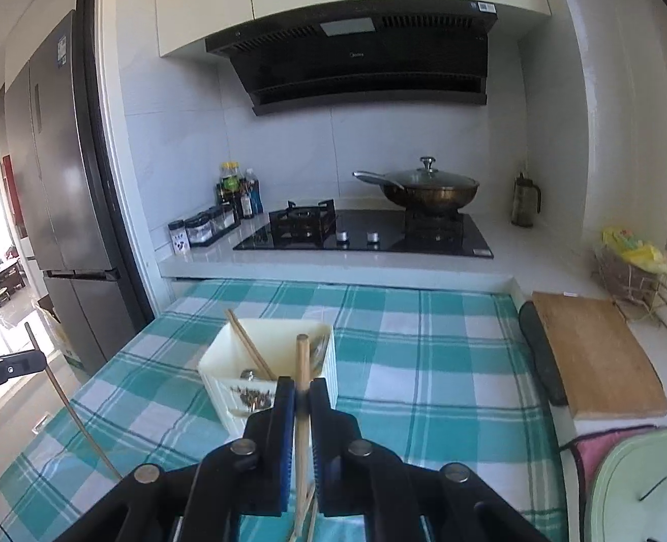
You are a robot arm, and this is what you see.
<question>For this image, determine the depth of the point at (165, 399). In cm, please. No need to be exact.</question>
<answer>45 centimetres</answer>
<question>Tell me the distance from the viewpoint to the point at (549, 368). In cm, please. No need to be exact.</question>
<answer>38 centimetres</answer>
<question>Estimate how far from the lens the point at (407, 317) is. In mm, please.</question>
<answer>636 millimetres</answer>
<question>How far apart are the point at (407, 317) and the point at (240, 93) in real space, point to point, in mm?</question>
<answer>1154 millimetres</answer>
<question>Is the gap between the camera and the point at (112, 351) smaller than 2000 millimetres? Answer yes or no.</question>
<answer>yes</answer>
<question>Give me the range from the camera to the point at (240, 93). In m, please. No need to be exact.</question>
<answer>1.16 metres</answer>
